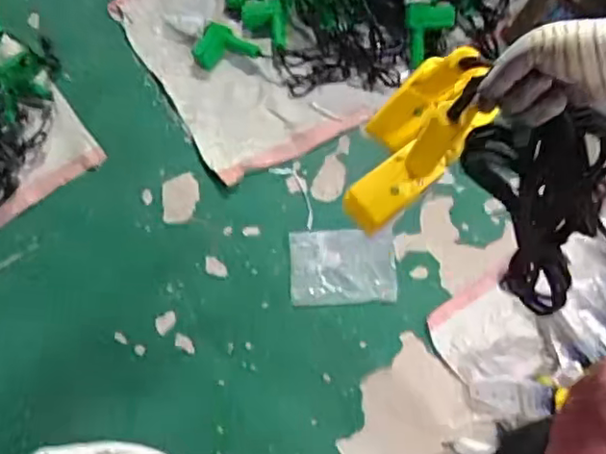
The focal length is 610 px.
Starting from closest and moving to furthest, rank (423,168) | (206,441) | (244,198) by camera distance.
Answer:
(423,168) < (206,441) < (244,198)

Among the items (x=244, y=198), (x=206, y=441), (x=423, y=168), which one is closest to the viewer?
(x=423, y=168)

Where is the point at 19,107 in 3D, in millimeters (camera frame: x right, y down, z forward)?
(-650, -275, 1403)

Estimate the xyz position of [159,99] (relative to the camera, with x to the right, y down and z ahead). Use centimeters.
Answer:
(-35.4, -31.3, 150.3)

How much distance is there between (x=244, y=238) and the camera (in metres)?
1.355

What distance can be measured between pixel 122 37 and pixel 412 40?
28.34 inches

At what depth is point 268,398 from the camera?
4.028 ft

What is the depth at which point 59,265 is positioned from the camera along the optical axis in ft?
4.534

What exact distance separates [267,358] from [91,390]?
38.4 centimetres

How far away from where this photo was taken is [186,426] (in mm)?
1254

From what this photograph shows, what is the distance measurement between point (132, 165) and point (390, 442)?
840mm

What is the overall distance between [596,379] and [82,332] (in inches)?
41.54

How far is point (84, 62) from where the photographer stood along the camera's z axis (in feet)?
4.952

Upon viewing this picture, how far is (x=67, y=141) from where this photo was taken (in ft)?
4.685

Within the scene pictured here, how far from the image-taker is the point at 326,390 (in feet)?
4.042

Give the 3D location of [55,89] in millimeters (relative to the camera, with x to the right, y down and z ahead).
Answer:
(-598, -331, 1475)

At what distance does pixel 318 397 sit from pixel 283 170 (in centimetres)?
51.4

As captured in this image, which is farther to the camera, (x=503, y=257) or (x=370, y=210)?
(x=503, y=257)

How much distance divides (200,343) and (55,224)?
44.8cm

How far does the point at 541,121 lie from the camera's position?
0.500 metres

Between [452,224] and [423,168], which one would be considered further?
[452,224]

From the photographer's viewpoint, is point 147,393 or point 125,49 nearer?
point 147,393

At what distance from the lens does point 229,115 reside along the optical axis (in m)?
1.482
